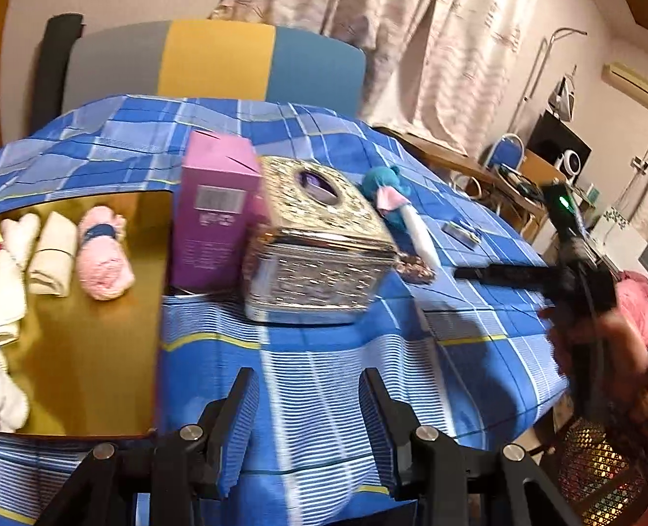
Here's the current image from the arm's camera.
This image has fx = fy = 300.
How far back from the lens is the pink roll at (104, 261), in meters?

Roughly 0.211 meters from the viewpoint.

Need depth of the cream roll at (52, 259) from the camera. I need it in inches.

8.1 inches, roughly.

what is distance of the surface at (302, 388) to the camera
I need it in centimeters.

It's roughly 22.1 centimeters from the lens.

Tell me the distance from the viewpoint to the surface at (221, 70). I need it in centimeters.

That's 84.5 centimeters.

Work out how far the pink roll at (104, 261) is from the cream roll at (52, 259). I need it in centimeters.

It's about 7.3 centimeters.

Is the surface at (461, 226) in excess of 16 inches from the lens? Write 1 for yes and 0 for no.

1

